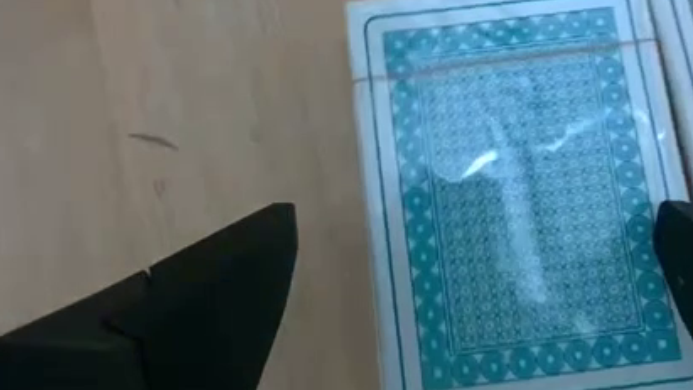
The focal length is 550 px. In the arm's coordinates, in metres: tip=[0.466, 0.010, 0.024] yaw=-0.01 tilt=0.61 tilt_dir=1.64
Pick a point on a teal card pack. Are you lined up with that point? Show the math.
Teal card pack: pixel (523, 188)
Going straight down, the gripper lands at: (475, 223)
Offset right in the image ≈ 0.010 m
Offset up in the image ≈ 0.007 m
Image right, in the arm's axes = (cos(yaw), sin(yaw)) = (cos(-0.01), sin(-0.01)) = (1.000, -0.010)
Image up, in the arm's axes = (-sin(yaw), cos(yaw)) = (0.010, 1.000)
Move = offset right × image right + offset up × image up = 0.010 × (1.000, -0.010) + 0.007 × (0.010, 1.000) = (0.010, 0.007) m
Goal = tip + move = (0.466, 0.010) + (0.010, 0.007) = (0.476, 0.017) m
Length of the move = √(0.010² + 0.007²) = 0.012 m
Lined up (within 0.02 m)? 0.012 < 0.02, so yes
